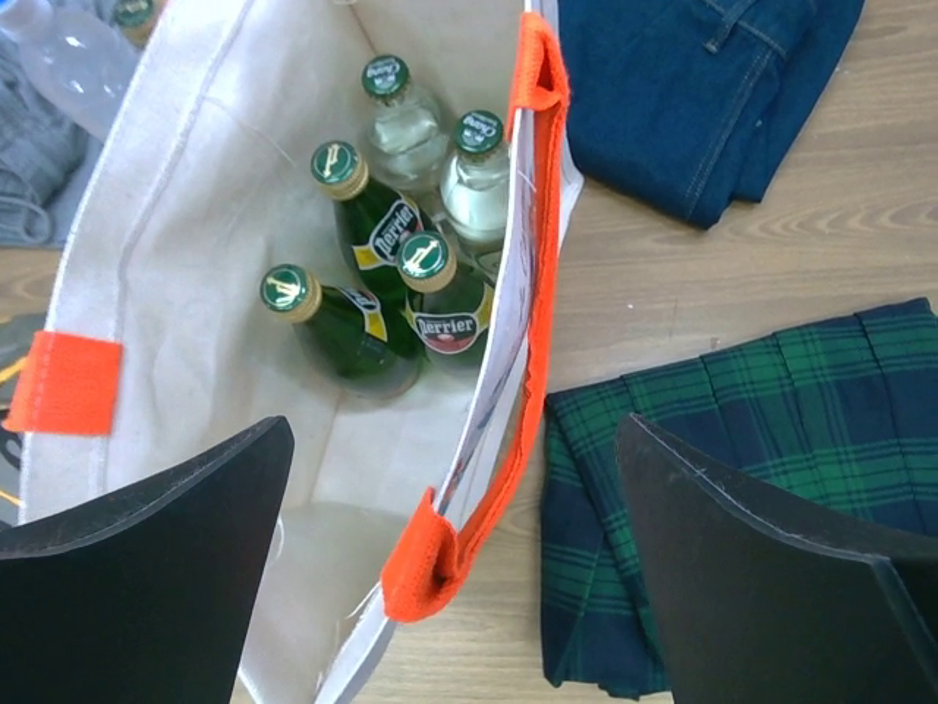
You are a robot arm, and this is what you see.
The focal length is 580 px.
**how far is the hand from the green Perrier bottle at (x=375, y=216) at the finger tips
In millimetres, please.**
212 millimetres

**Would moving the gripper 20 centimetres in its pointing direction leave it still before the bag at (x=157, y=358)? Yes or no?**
No

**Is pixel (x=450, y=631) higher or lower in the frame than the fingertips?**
Lower

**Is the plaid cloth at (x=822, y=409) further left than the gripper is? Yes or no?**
No

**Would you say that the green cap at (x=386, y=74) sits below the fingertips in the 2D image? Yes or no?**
No

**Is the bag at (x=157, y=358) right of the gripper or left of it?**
Left

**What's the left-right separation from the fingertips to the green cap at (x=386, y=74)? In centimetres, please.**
4.1 centimetres to the left

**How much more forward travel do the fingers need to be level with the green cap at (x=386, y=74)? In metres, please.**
0.246 metres

